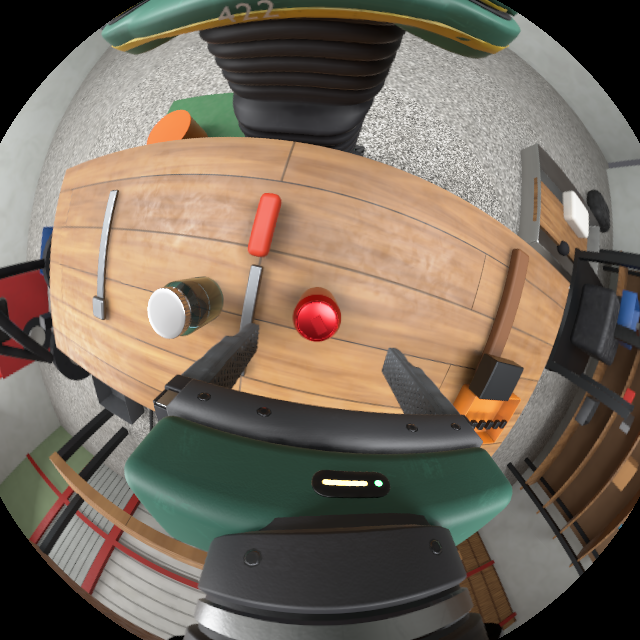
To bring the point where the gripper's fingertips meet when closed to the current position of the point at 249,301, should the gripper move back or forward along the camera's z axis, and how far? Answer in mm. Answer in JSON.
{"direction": "forward", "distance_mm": 191}

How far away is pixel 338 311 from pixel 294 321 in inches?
2.34

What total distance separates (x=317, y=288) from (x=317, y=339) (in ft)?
0.325

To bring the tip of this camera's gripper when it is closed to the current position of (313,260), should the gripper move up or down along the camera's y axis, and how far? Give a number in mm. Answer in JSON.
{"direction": "up", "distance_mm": 129}

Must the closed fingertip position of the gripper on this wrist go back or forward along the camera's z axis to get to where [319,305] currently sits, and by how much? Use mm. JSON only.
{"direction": "forward", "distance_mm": 94}

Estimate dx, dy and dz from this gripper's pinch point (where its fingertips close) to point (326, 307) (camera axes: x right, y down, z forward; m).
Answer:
(0.006, -0.041, 0.094)

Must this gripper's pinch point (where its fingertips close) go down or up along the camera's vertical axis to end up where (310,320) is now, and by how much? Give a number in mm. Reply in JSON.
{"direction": "up", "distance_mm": 24}

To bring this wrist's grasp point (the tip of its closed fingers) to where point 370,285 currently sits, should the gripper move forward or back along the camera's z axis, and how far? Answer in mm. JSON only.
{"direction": "forward", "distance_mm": 204}

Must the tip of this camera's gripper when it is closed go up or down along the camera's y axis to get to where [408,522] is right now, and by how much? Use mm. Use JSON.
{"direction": "down", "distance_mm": 16}

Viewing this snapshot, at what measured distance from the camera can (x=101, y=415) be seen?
122.7cm

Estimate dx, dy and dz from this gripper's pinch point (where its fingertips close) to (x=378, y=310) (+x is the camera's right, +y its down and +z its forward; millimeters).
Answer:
(106, -43, 216)

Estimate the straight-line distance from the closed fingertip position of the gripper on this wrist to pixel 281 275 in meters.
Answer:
0.235

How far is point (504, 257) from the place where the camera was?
368mm

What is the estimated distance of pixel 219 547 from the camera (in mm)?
23

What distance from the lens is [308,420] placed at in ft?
0.209

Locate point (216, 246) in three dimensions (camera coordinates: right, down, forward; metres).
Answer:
(-0.194, -0.138, 0.366)

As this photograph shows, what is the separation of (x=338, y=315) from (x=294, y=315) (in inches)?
2.27

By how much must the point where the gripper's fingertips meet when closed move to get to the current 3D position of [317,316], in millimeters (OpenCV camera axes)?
(-6, -29, 96)

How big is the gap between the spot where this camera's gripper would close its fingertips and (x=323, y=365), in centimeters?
25.1

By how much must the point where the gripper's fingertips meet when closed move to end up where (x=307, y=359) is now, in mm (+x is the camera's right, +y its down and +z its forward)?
(-27, 52, 239)
